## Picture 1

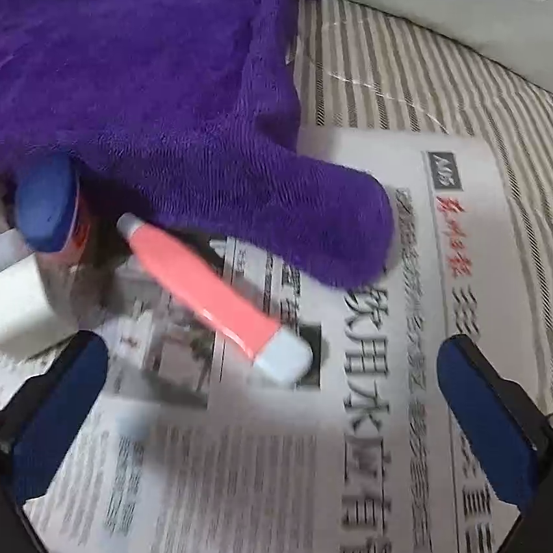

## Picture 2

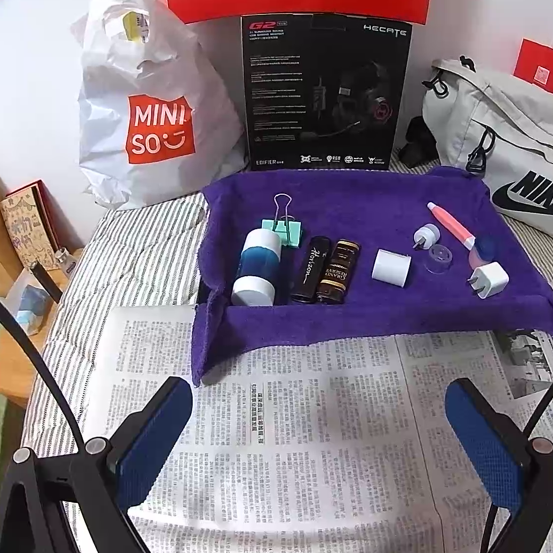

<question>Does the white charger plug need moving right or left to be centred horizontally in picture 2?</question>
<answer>left</answer>
